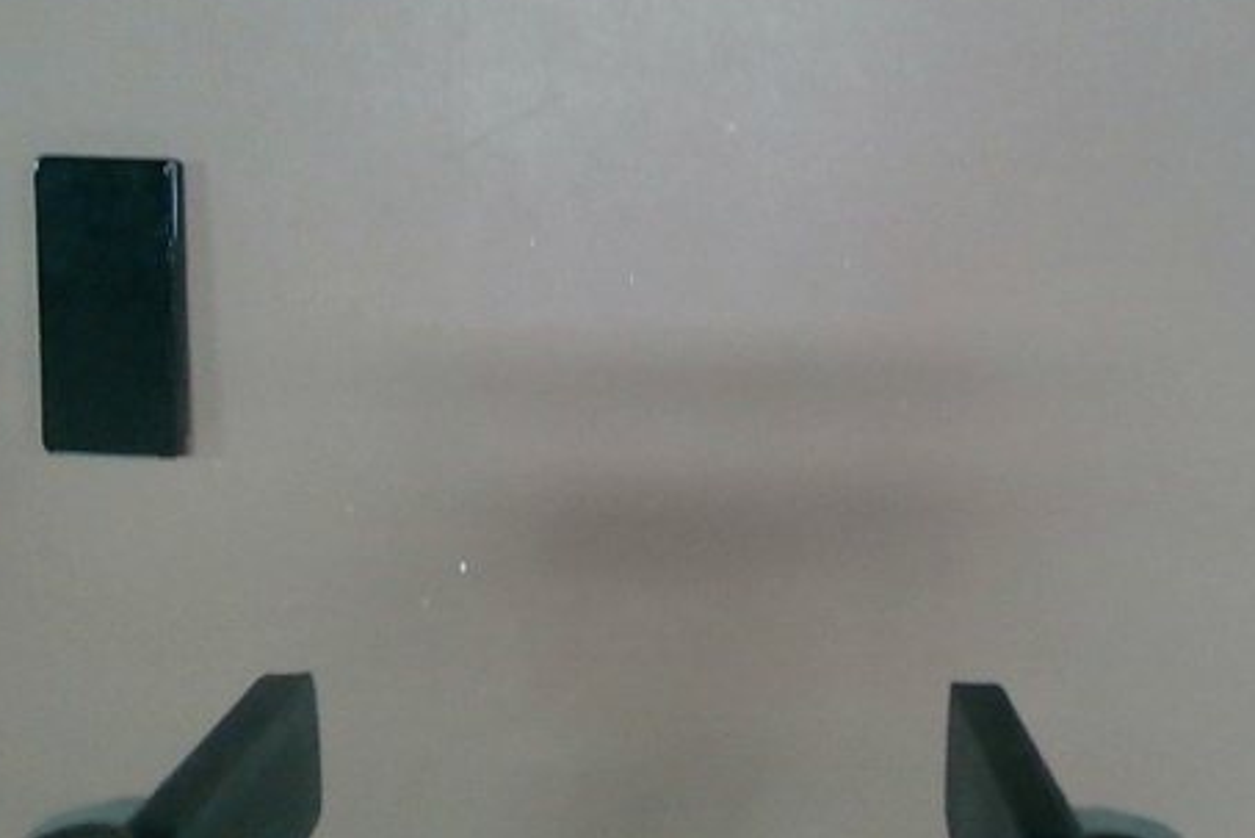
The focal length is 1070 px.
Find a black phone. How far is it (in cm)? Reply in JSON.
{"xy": [114, 366], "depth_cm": 55.6}
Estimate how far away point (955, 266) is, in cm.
57.5
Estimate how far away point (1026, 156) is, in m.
0.568
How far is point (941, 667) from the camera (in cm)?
60.4
